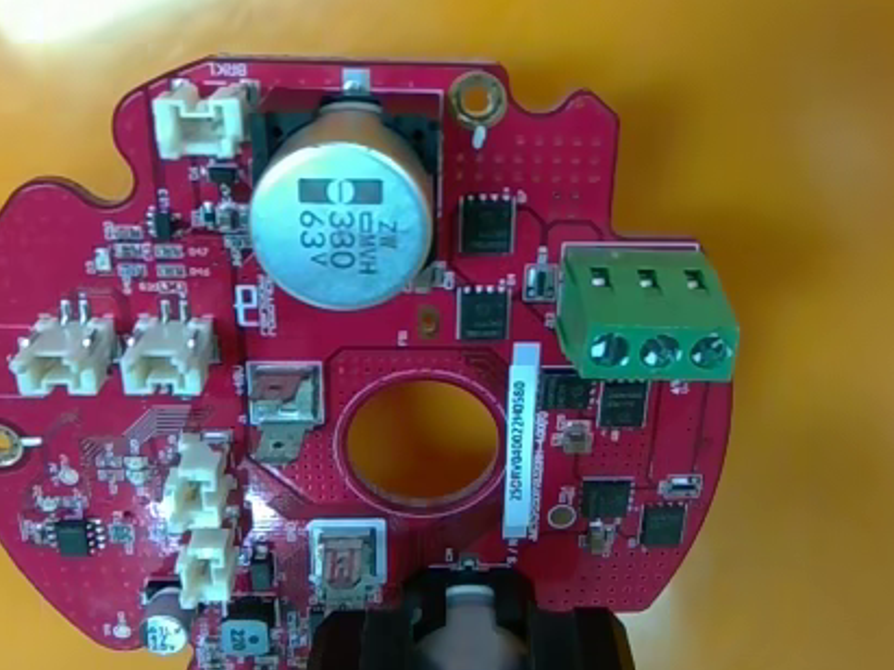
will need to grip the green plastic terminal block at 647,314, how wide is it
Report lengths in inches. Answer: 0.7 in
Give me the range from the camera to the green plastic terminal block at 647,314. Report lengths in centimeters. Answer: 8.7 cm
